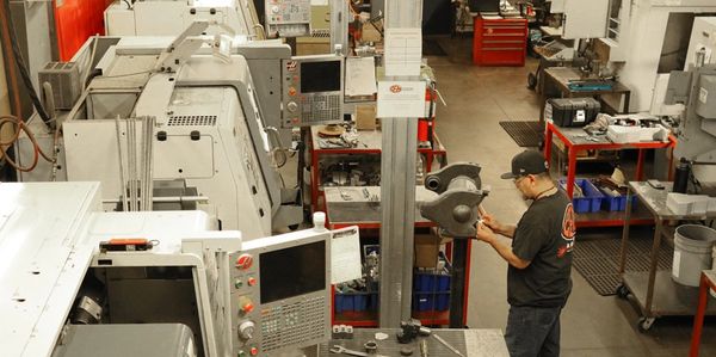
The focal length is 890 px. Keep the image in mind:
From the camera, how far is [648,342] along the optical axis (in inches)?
227

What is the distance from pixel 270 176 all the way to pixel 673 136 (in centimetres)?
363

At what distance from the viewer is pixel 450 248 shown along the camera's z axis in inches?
231

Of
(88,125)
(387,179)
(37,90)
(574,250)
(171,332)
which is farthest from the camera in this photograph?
(574,250)

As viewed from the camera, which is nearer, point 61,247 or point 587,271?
point 61,247

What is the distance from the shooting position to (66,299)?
2.42m

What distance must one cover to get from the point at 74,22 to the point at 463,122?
4.42 metres

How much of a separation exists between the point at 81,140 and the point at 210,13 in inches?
119

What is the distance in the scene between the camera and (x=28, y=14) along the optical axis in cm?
609

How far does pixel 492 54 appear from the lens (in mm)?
12328

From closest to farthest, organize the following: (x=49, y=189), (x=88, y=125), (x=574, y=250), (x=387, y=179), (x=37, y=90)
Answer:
(x=49, y=189), (x=88, y=125), (x=387, y=179), (x=37, y=90), (x=574, y=250)

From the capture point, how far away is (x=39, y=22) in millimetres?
6395

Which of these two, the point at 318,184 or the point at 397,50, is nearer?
the point at 397,50

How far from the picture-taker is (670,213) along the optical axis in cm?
576

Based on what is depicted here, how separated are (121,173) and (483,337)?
1.82 metres

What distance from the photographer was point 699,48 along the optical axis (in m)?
6.57

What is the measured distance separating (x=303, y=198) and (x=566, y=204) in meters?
3.52

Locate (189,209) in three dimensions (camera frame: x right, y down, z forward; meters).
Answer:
(-0.70, 0.13, 3.69)

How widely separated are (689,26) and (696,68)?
2.68 m

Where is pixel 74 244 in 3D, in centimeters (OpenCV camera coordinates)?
(-87, 20, 273)

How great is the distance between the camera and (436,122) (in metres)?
9.95

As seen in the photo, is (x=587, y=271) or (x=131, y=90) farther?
(x=587, y=271)

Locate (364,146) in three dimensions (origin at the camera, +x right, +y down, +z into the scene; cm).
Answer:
(5, -26, 720)
